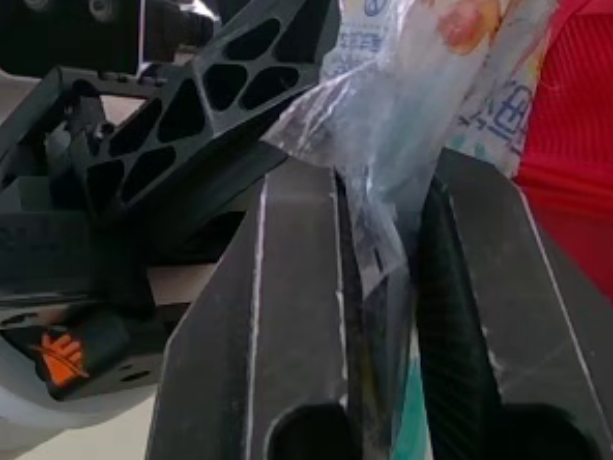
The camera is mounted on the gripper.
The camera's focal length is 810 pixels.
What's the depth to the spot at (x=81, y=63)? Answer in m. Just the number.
0.194
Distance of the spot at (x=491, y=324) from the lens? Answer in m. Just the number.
0.066
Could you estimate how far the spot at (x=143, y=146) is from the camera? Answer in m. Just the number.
0.135
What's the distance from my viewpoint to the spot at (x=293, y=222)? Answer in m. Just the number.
0.075
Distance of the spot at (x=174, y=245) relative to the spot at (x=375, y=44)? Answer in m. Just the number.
0.077
